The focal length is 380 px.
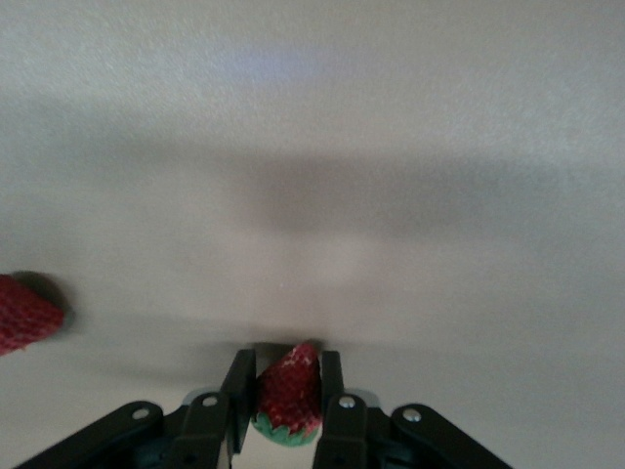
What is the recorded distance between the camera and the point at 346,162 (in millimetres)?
141

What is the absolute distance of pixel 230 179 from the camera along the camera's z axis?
141 millimetres

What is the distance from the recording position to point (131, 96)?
0.133 meters

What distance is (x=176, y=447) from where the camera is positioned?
0.300 feet

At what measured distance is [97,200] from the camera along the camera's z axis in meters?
0.142

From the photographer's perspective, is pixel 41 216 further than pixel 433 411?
Yes

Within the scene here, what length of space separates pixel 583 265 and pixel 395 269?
78 millimetres

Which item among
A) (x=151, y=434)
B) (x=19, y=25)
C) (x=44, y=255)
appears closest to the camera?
(x=151, y=434)

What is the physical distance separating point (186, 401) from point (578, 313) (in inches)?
6.85

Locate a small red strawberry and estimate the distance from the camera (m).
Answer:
[288,390], 0.139 m

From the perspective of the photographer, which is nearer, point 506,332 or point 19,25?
point 19,25

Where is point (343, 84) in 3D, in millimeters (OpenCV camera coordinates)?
(10, -54, 134)

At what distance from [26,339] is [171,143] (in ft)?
0.295

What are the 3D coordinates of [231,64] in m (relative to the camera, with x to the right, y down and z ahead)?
(-0.029, -0.060, 0.131)

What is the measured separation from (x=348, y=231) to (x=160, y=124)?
0.261 ft

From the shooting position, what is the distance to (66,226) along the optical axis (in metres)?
0.144

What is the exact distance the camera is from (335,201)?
0.144m

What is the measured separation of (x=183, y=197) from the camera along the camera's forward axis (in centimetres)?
14.3
